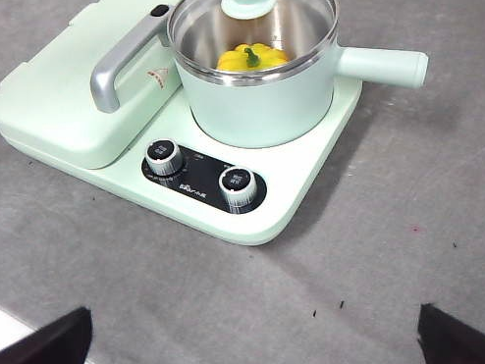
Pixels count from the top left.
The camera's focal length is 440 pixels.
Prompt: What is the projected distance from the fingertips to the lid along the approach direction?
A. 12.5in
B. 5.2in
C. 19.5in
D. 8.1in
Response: A.

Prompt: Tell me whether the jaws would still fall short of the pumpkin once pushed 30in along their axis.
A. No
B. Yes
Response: A.

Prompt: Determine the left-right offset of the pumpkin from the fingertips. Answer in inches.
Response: Left by 0.2in.

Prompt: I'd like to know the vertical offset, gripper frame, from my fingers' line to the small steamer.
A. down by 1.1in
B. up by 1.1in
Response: B.

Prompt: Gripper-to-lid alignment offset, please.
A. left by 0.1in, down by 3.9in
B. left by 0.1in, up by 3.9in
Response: B.

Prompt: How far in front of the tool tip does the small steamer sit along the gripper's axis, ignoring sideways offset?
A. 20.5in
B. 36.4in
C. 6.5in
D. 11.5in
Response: D.

